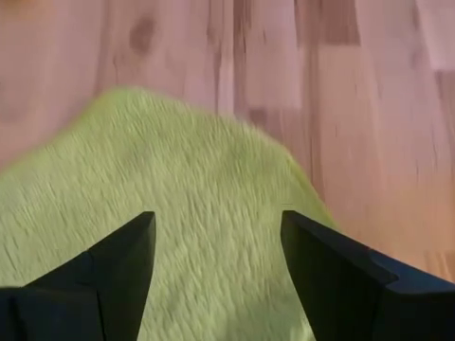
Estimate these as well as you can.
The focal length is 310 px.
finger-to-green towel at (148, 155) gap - 10.4 centimeters
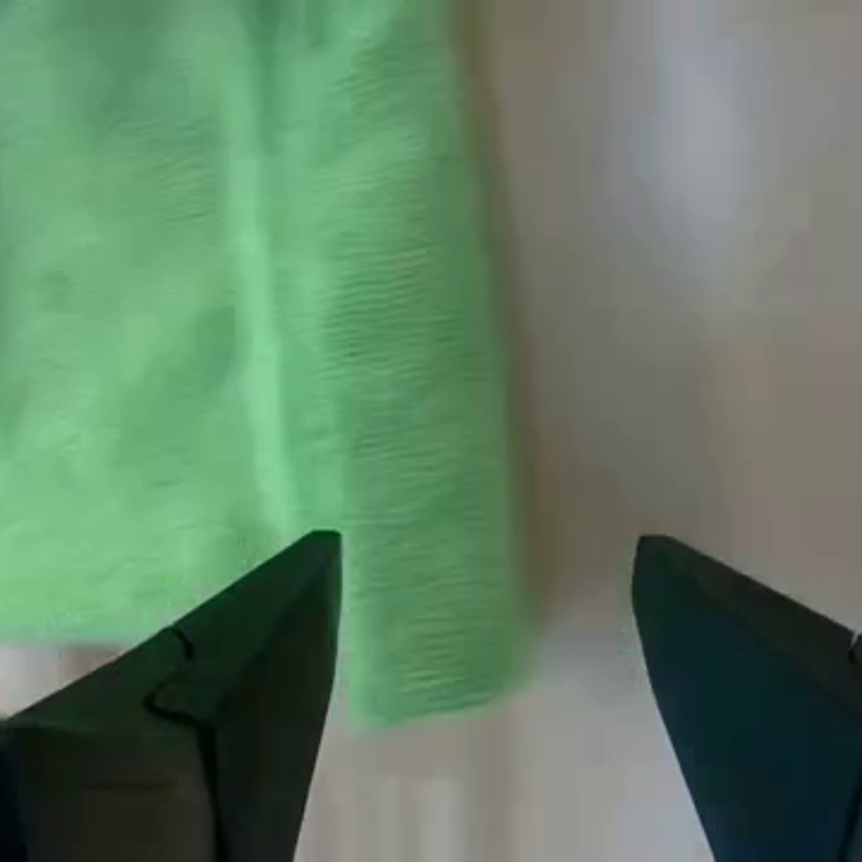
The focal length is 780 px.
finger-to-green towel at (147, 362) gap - 10.3 centimeters
